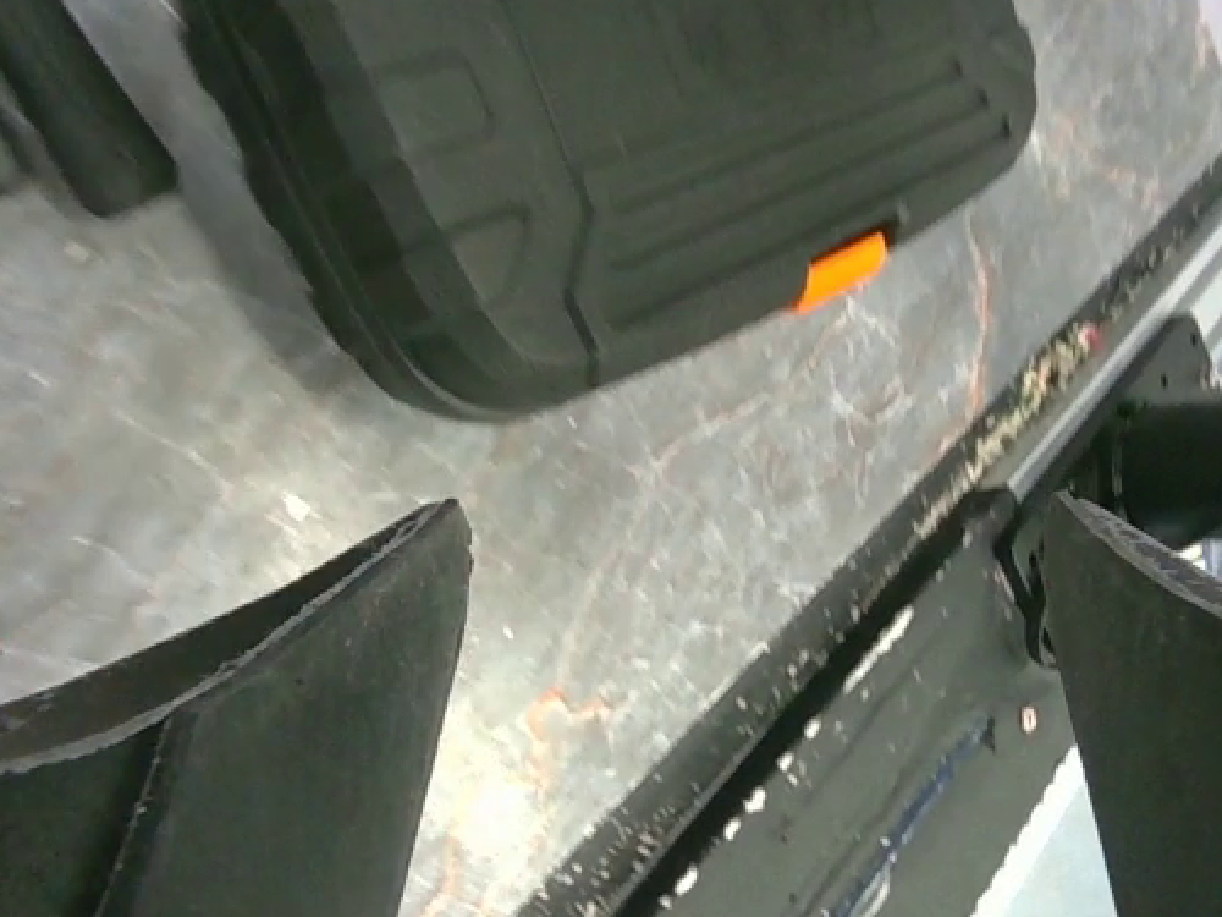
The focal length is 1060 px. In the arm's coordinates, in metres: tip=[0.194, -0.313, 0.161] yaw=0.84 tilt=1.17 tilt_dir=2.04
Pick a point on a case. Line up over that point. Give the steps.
Case: pixel (612, 52)
Where the gripper would land: (361, 543)
Offset right in the picture ≈ 0.027 m
Offset up in the picture ≈ 0.112 m
Picture right, in the arm's axes = (cos(yaw), sin(yaw)) = (cos(0.84), sin(0.84)) = (0.667, 0.745)
Picture up, in the arm's axes = (-sin(yaw), cos(yaw)) = (-0.745, 0.667)
Move = offset right × picture right + offset up × picture up = 0.027 × (0.667, 0.745) + 0.112 × (-0.745, 0.667) = (-0.065, 0.095) m
Goal = tip + move = (0.194, -0.313) + (-0.065, 0.095) = (0.129, -0.218) m
Length of the move = √((-0.065)² + 0.095²) = 0.115 m
Lined up before moving (within 0.02 m)? 0.115 ≥ 0.02, so no
